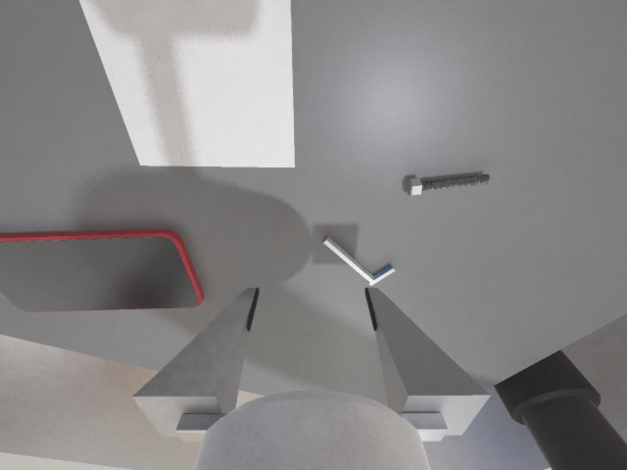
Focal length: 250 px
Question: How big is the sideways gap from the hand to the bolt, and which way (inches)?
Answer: right by 3.0 inches

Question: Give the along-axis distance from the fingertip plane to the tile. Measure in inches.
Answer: 1.2 inches

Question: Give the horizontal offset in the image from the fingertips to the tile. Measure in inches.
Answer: left by 2.1 inches

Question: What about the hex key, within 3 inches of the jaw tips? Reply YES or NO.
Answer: YES

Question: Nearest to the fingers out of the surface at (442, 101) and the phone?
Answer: the surface at (442, 101)

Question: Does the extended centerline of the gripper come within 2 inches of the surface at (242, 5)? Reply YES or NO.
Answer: NO

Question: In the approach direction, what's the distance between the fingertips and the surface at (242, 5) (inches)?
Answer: 1.2 inches

